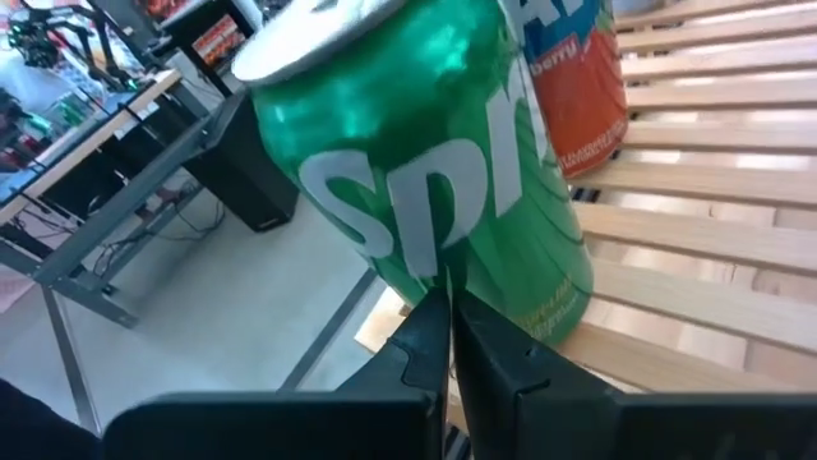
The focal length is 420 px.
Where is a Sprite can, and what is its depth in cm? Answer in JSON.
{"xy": [404, 134], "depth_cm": 8.2}
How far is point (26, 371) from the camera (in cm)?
263.4
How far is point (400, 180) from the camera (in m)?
0.088
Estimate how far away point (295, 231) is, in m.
2.220
